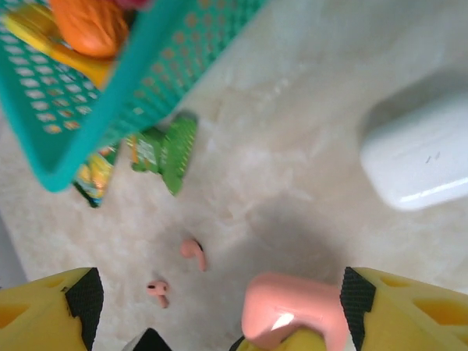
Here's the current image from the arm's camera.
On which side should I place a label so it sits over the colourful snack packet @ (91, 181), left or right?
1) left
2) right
1
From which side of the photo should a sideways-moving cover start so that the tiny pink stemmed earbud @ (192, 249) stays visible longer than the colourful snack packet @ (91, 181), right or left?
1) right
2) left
2
